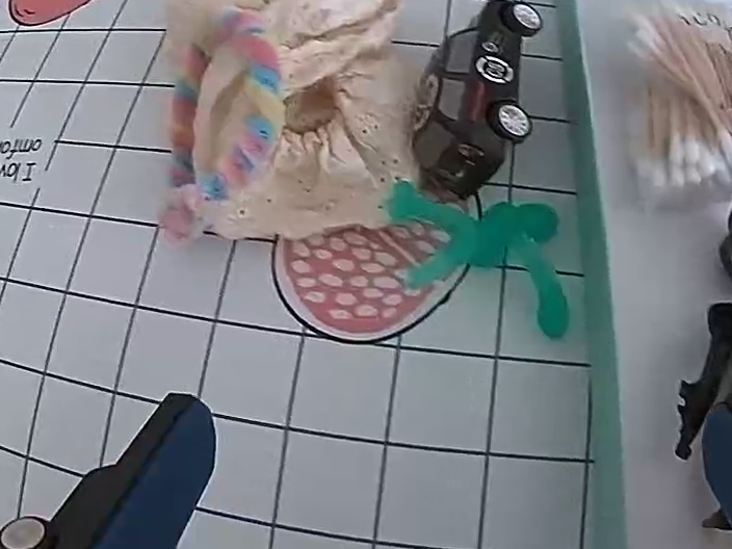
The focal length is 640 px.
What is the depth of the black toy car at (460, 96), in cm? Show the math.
Physical size ≈ 3.0 cm
Endpoints: (420, 91), (519, 104)
Size in pixels = √((519 − 420)² + (104 − 91)²) = 100 px
Depth = focal length × physical size / size in pixels = 640 × 3.0 / 100 = 19.2 cm
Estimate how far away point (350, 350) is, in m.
0.187
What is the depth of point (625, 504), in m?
0.140
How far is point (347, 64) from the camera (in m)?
0.197
